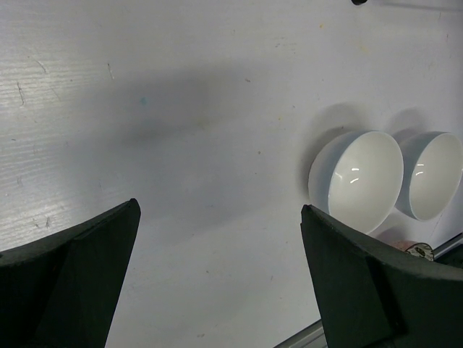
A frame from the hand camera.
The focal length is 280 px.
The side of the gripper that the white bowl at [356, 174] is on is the right.
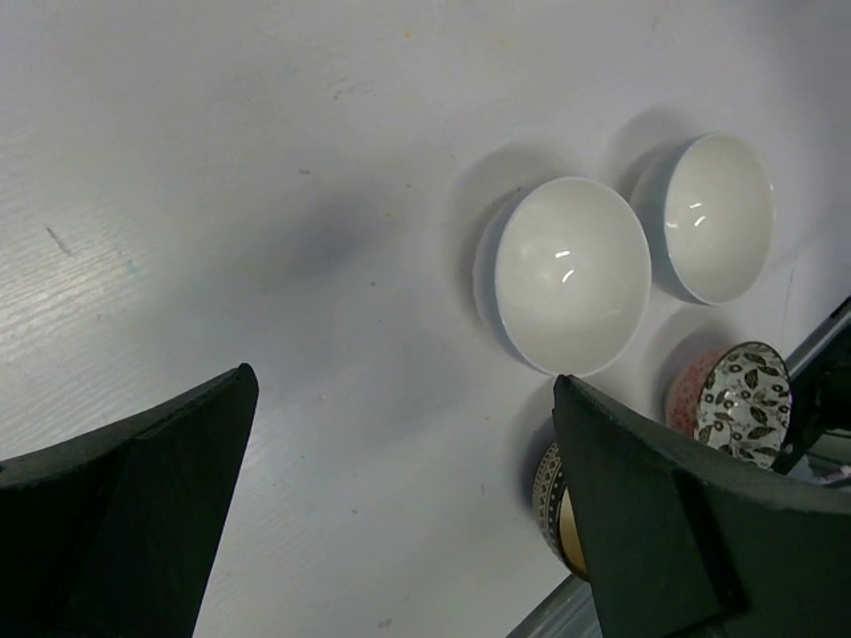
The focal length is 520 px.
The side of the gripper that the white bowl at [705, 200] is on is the right.
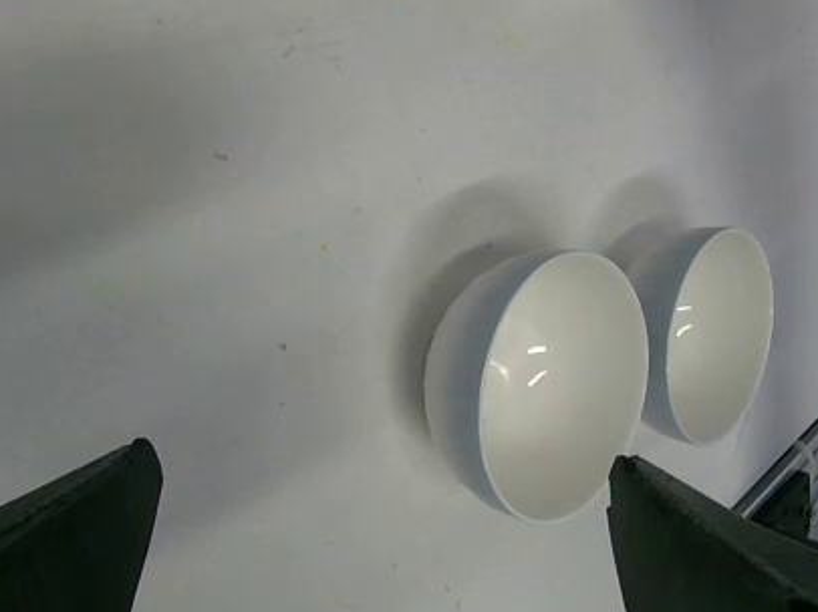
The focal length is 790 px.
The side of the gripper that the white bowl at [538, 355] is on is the right.
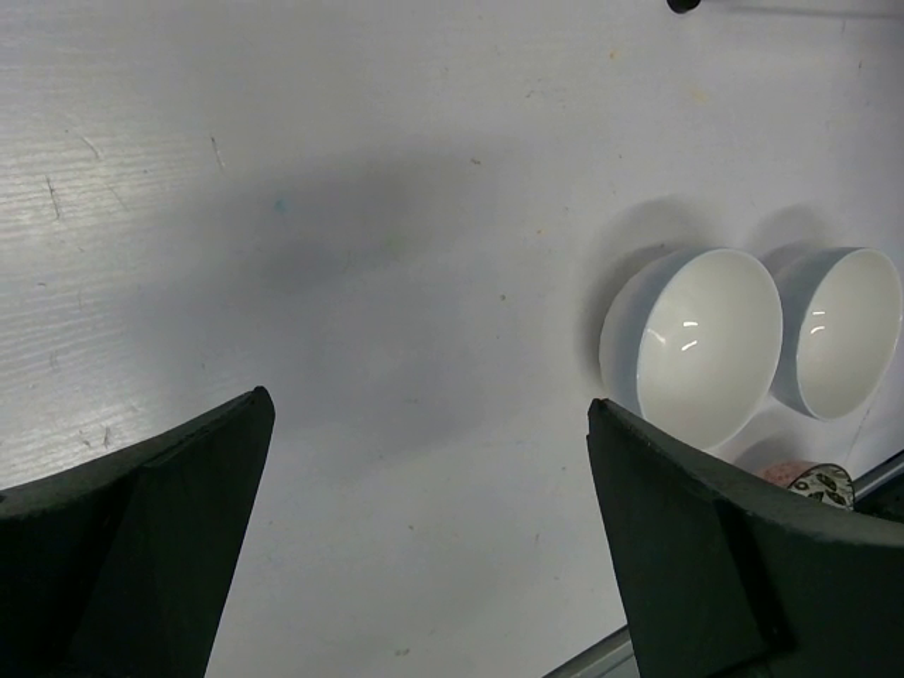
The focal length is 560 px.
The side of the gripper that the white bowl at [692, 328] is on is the right.
